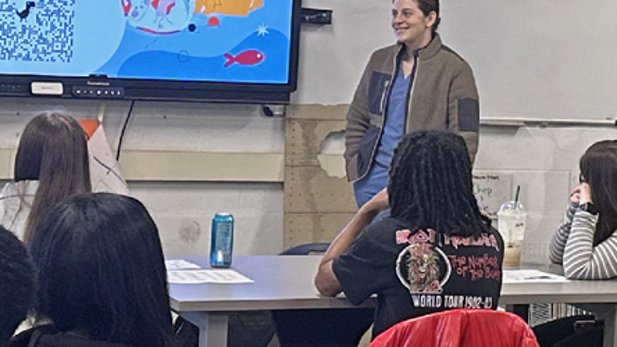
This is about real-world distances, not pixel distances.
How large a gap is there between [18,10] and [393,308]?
107 inches

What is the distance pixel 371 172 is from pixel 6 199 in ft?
6.52

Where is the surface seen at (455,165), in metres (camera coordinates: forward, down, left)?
(3.32, -0.02, -0.36)

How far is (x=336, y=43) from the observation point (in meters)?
5.99

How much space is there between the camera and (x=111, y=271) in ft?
6.16

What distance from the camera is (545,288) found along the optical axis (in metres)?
4.05

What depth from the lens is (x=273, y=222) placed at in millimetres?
6022

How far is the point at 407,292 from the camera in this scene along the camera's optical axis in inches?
131

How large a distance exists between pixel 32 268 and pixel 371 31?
4.48 metres

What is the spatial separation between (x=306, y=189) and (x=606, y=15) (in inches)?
66.1

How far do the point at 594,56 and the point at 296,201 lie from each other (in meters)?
1.61

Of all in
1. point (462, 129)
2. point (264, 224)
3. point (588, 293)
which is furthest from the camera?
point (264, 224)

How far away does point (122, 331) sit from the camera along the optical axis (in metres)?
1.88

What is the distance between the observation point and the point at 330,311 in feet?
14.2

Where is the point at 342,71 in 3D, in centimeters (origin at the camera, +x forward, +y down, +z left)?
(601, -45, -15)

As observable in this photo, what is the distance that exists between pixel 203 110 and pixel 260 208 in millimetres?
516

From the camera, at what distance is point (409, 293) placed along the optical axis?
3320 mm

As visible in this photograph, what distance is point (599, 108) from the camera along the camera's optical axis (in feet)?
21.2

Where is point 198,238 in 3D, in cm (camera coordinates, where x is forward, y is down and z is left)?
(591, 28, 48)

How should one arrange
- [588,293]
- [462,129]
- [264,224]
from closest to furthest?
[588,293] → [462,129] → [264,224]

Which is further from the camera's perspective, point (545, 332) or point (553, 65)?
point (553, 65)

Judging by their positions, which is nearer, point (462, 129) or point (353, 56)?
point (462, 129)
